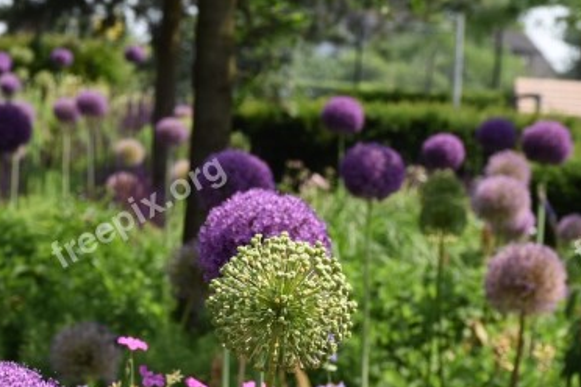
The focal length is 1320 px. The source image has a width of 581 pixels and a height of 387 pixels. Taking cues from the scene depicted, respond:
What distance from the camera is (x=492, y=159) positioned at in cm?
799

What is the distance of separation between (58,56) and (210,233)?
1050cm

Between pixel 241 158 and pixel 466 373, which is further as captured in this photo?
pixel 466 373

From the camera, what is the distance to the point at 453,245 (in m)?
8.68

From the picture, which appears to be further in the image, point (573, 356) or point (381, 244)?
point (381, 244)

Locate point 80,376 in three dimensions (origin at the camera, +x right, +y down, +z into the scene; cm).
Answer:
(-85, 74, 525)

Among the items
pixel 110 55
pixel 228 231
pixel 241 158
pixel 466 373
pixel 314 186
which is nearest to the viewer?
pixel 228 231

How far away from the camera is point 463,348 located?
6714 mm

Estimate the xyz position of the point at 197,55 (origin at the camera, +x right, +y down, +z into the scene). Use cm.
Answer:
(-48, -71, 675)

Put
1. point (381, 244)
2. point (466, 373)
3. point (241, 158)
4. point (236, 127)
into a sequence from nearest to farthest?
point (241, 158) < point (466, 373) < point (381, 244) < point (236, 127)

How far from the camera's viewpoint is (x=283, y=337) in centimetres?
236

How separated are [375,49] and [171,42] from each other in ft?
86.3

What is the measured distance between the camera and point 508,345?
21.2ft

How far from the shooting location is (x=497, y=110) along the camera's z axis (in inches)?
718

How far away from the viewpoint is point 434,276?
7.53 meters

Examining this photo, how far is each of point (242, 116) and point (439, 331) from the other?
975 cm

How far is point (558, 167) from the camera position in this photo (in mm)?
13145

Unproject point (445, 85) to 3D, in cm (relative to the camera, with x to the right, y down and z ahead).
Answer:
(532, -372, 4625)

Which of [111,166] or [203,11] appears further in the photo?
[111,166]

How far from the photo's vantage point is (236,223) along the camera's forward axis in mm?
3546

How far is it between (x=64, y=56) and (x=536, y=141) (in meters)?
6.92

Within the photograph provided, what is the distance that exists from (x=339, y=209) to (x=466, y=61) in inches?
1850

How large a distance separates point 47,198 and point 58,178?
2377 mm
